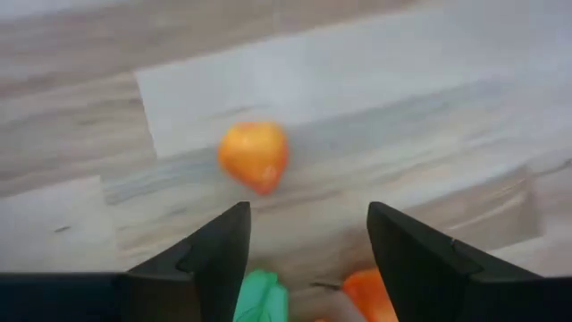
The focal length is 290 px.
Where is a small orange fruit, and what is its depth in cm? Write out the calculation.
Position in the image: (253, 150)
Edges: (223, 137), (285, 166)
Apparent size = √((285 − 223)² + (166 − 137)²) = 68 px
Physical size ≈ 3.0 cm
Distance = focal length × physical size ÷ apparent size = 290 × 3.0 ÷ 68 = 12.8 cm
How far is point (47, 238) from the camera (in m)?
0.140
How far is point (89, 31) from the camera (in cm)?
13.8
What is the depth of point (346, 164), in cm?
14.7
